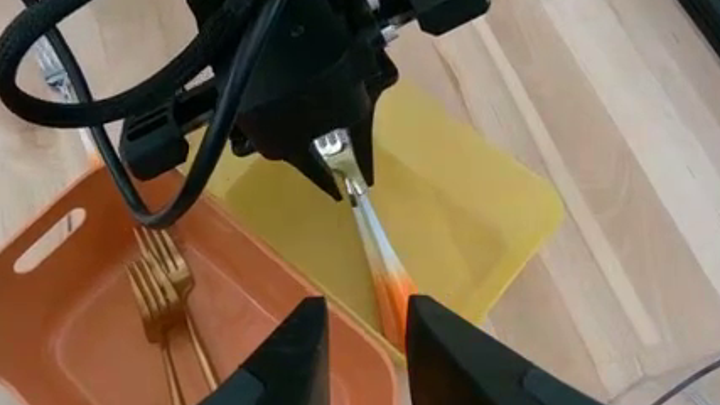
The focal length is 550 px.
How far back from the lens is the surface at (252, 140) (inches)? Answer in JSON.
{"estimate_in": 10}

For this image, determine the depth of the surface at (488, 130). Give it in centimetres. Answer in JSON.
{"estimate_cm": 40}

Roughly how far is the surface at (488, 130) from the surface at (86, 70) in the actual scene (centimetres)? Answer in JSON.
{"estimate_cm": 30}

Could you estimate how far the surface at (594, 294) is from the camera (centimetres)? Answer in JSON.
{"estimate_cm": 36}

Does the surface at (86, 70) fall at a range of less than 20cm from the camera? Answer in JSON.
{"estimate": false}

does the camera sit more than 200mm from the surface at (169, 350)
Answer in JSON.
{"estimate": true}

